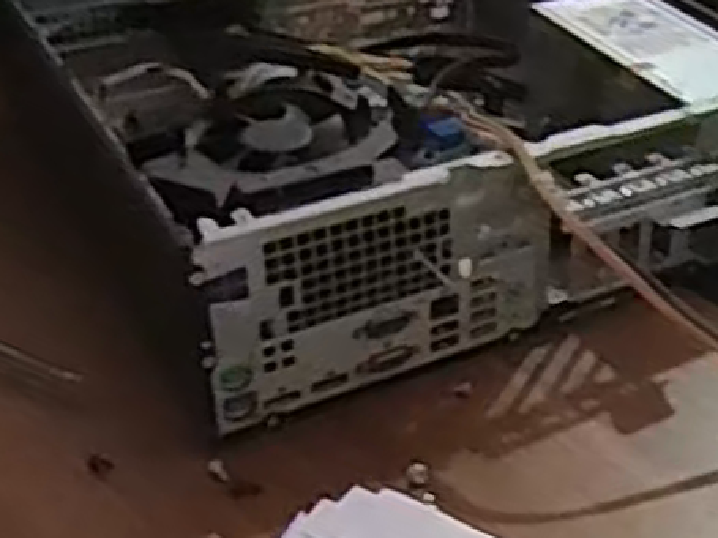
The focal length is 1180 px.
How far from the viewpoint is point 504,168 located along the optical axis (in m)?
0.509

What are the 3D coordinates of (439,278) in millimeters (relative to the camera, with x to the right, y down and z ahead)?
(36, 4, 519)

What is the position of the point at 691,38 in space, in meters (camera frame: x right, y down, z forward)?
(0.179, -0.125, 0.614)

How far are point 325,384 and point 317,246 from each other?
0.070 meters

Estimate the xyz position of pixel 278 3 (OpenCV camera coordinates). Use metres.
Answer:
(-0.054, -0.183, 0.827)

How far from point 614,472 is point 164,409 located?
0.193m

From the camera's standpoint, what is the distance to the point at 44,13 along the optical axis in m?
0.759

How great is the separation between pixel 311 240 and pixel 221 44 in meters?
0.363

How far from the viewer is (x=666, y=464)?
48.6 centimetres

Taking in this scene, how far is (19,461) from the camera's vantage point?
0.512m

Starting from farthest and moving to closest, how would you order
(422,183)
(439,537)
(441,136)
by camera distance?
(441,136)
(422,183)
(439,537)

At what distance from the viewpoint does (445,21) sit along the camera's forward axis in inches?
34.51

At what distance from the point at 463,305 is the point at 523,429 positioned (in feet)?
0.208

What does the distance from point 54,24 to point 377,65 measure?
0.654 feet

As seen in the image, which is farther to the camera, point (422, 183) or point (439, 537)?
point (422, 183)

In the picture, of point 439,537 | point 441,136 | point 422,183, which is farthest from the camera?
point 441,136

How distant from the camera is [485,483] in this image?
0.481 meters

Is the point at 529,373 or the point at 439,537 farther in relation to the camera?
the point at 529,373

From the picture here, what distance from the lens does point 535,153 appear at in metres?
0.513

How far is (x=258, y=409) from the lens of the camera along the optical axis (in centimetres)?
51.1

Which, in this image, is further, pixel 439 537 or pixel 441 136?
pixel 441 136

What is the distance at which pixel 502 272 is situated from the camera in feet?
1.755

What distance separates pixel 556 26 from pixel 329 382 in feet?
0.829
